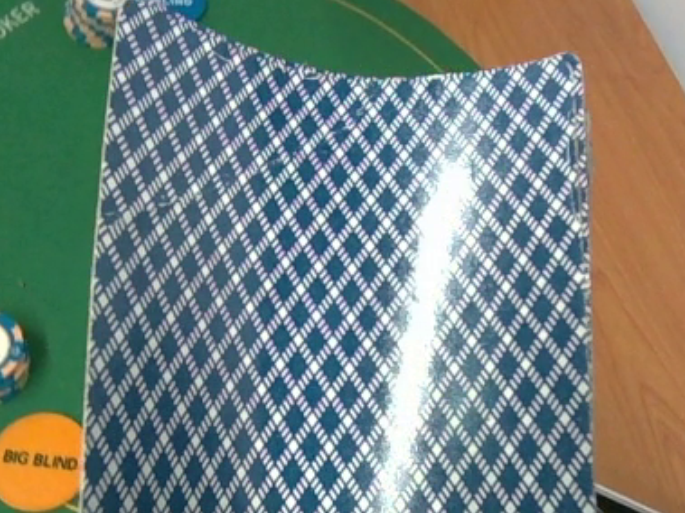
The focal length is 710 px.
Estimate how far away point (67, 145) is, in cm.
43.4
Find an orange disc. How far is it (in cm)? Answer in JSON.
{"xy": [33, 457], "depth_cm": 35.0}
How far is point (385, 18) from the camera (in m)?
0.572
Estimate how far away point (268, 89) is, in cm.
8.5
